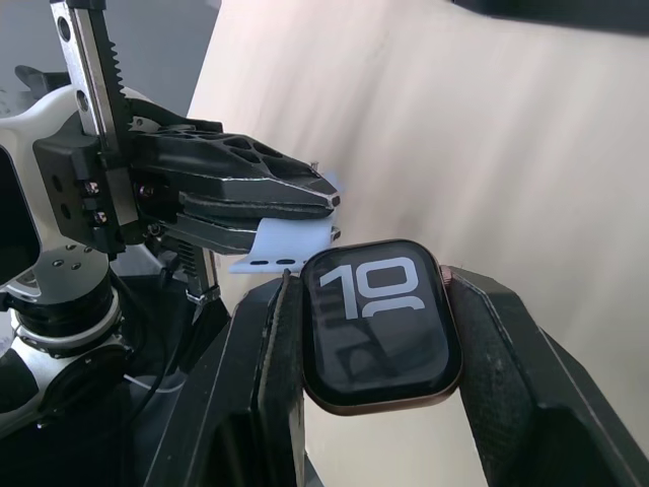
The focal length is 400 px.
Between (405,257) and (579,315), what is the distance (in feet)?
0.215

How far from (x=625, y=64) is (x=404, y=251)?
3.95 inches

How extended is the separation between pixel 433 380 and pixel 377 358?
0.037 feet

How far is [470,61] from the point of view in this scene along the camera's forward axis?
0.593ft

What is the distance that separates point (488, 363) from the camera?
7.1 centimetres

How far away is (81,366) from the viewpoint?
0.281m

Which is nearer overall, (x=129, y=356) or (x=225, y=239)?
(x=225, y=239)

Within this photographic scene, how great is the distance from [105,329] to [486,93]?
0.919 ft

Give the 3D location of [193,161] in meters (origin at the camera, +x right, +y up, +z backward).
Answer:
(-0.036, 0.022, -0.109)

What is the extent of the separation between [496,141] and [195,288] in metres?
0.137

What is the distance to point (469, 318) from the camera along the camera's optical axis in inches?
3.20

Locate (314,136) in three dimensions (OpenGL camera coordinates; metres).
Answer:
(-0.007, 0.077, -0.292)

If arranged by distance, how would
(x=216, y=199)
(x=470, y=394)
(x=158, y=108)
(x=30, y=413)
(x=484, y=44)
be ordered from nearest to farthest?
1. (x=470, y=394)
2. (x=216, y=199)
3. (x=158, y=108)
4. (x=484, y=44)
5. (x=30, y=413)

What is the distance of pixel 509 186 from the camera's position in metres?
0.150

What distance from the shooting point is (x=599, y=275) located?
11.8cm

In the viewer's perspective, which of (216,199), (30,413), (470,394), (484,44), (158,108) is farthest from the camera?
(30,413)

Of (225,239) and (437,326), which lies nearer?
(437,326)

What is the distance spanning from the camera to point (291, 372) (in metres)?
0.067

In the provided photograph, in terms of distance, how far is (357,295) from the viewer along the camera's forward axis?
8.9 cm

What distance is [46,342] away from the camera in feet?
0.867

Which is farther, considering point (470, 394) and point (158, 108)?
point (158, 108)

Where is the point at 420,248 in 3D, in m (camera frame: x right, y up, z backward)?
(0.024, -0.002, -0.099)

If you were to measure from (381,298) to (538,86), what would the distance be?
0.116m
